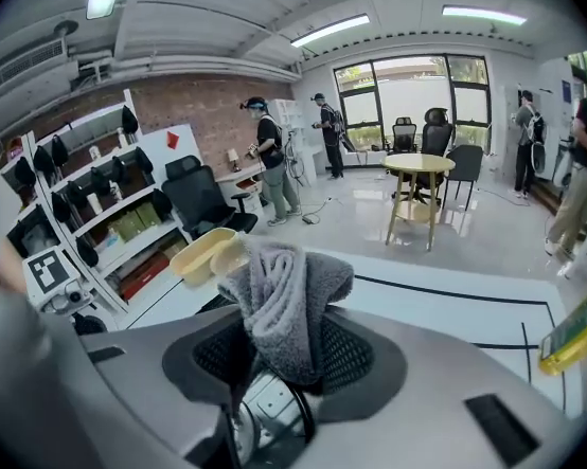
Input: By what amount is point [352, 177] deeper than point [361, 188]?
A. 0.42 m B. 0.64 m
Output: B. 0.64 m
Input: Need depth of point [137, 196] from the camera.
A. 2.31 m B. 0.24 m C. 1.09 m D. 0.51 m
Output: C. 1.09 m
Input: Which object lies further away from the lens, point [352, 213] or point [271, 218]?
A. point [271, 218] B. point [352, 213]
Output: A. point [271, 218]
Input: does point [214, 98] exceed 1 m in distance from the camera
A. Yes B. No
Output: A. Yes
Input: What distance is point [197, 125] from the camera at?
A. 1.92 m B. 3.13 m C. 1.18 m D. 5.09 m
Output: A. 1.92 m
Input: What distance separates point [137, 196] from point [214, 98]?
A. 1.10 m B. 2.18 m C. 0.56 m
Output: B. 2.18 m
